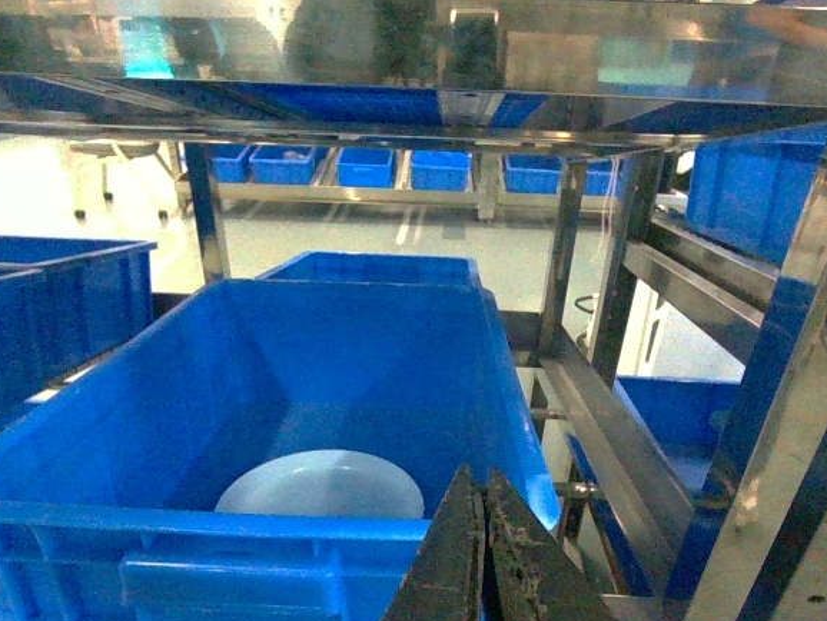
The camera depth at the deep blue crate at column 105, row 564 is 27.8 cm.
The end effector points straight at the deep blue crate at column 105, row 564 after shifting 16.7 cm left and 15.7 cm down.
